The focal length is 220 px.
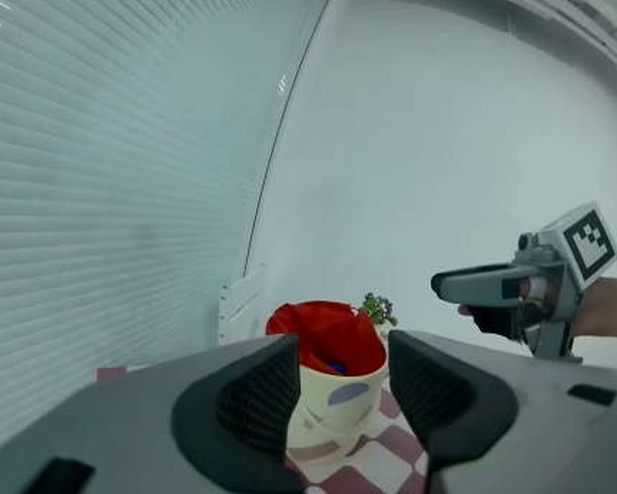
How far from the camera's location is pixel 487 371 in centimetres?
5.5

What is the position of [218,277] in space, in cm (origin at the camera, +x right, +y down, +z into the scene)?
(-31.5, 10.6, 74.5)

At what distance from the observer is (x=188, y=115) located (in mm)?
425

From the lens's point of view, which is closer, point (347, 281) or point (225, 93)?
point (225, 93)

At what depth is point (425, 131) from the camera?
33.18 inches

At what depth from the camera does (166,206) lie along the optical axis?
1.529ft

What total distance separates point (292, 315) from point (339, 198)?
755 mm

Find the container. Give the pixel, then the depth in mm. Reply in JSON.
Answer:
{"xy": [335, 388], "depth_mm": 236}

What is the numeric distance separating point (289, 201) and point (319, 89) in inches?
23.77

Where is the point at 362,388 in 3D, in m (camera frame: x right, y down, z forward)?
(0.062, 0.181, 0.242)

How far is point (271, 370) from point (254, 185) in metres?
0.804

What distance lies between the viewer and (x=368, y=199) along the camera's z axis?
3.156ft

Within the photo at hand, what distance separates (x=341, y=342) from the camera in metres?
0.374

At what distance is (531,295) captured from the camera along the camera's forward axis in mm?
134

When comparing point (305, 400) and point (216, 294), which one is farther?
point (216, 294)

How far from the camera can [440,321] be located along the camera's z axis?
35.44 inches

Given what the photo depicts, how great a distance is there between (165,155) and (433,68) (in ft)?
4.112

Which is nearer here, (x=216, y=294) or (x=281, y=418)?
(x=281, y=418)
